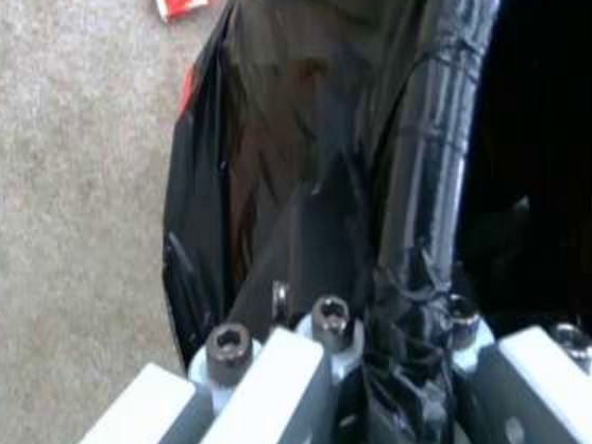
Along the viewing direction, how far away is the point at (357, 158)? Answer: 0.124 metres.
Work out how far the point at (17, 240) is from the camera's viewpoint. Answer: 0.433 metres.
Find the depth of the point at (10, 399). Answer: 0.392 metres.
